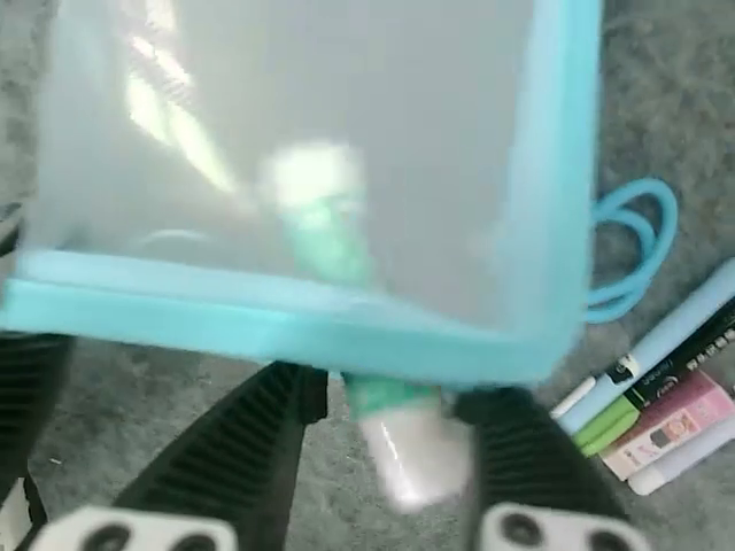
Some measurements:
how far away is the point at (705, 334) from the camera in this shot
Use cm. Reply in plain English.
Somewhere near 22.2cm.
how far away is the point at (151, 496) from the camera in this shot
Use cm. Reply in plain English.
Somewhere near 7.9cm.
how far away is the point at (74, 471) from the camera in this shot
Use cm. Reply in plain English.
Somewhere near 25.5cm.
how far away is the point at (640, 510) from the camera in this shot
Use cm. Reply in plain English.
Somewhere near 25.7cm.
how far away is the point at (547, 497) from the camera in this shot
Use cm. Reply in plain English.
Somewhere near 8.2cm.
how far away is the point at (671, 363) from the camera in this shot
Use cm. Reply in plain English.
Somewhere near 22.6cm.
